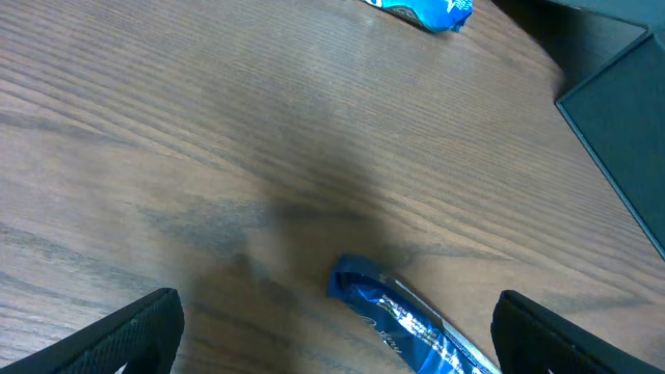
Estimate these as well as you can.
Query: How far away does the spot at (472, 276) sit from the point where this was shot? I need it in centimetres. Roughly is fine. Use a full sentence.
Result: The spot at (472, 276) sits 22 centimetres from the camera.
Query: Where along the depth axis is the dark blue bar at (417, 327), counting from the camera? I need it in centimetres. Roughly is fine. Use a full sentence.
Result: The distance from the camera to the dark blue bar at (417, 327) is 17 centimetres.
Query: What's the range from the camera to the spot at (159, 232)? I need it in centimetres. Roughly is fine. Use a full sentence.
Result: Looking through the camera, the spot at (159, 232) is about 18 centimetres away.
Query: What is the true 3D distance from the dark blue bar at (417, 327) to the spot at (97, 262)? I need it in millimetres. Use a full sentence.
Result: Going straight from the dark blue bar at (417, 327) to the spot at (97, 262) covers 167 millimetres.
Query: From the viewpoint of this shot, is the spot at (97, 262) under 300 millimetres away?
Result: yep
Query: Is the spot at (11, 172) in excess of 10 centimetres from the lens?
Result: yep
